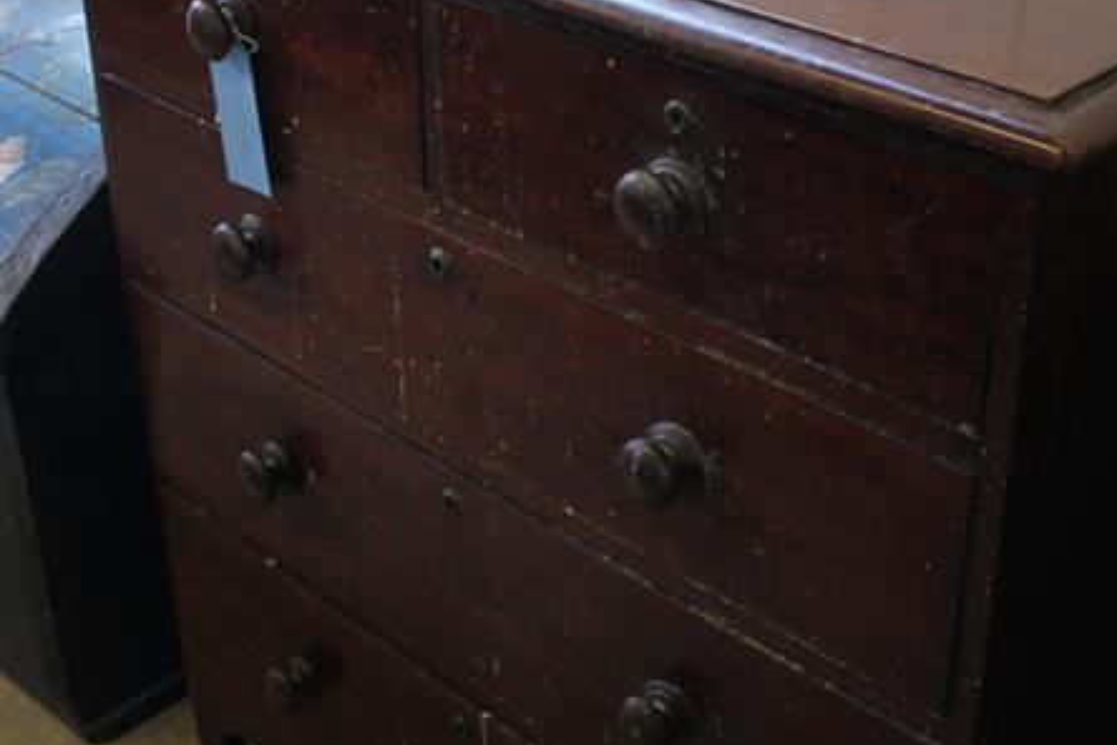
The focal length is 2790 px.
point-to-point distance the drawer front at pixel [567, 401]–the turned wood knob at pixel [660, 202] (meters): 0.26
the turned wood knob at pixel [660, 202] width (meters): 0.06
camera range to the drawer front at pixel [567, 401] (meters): 2.19
